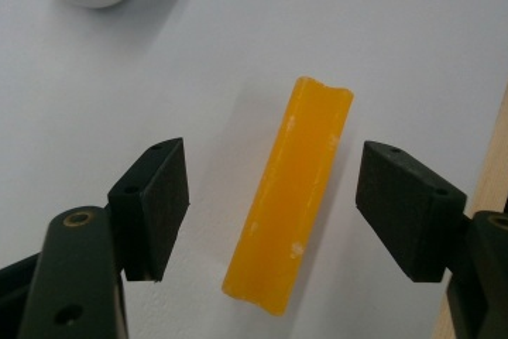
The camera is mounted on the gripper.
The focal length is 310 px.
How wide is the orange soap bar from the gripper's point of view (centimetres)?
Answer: 2.7 centimeters
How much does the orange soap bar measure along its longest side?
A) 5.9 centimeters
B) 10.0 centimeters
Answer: B)
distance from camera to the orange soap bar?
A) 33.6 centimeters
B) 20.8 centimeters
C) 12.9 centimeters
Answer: C)
